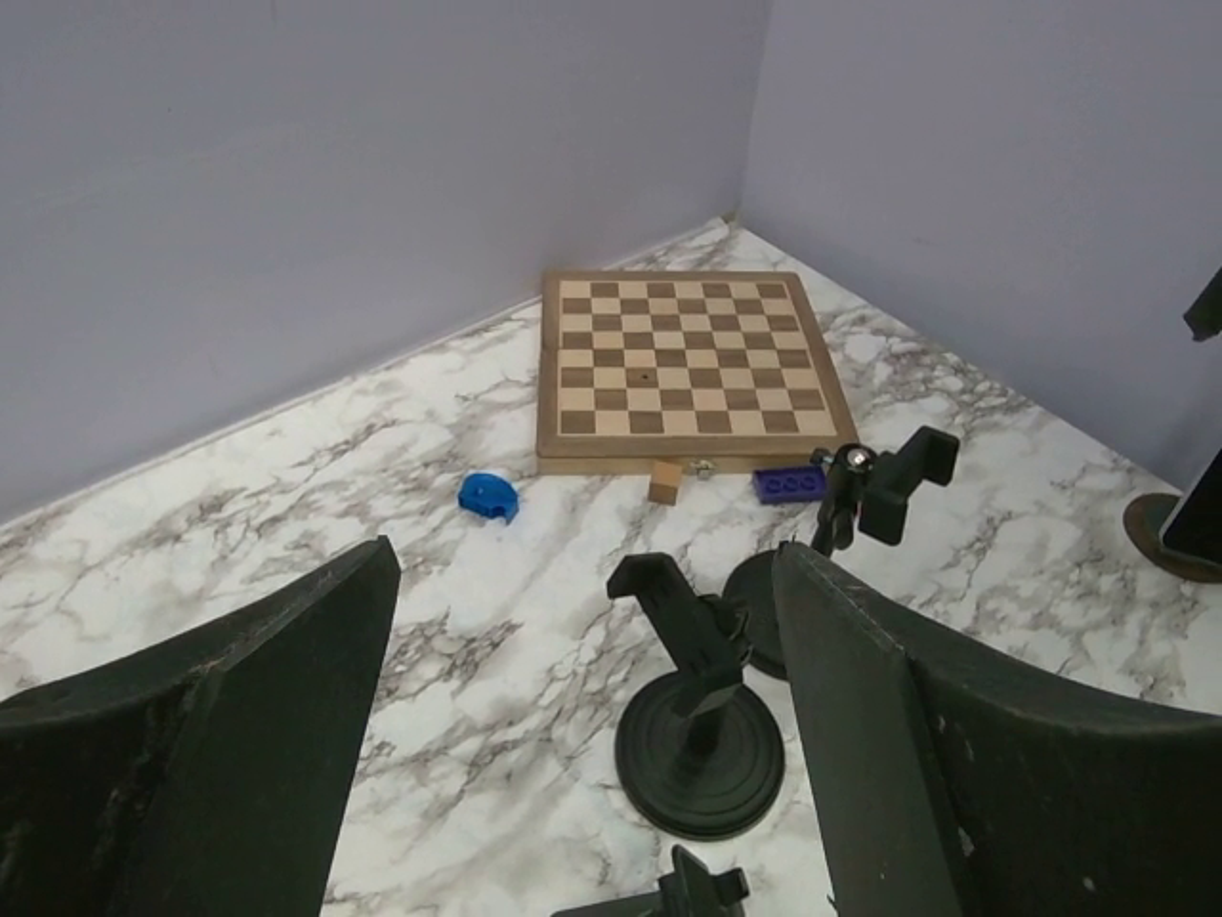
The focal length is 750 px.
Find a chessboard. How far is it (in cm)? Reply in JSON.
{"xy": [694, 371], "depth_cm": 72.7}
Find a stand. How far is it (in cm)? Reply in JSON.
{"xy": [697, 740], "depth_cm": 47.6}
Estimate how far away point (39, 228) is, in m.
0.51
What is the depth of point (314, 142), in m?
0.59
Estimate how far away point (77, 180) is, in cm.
50.5
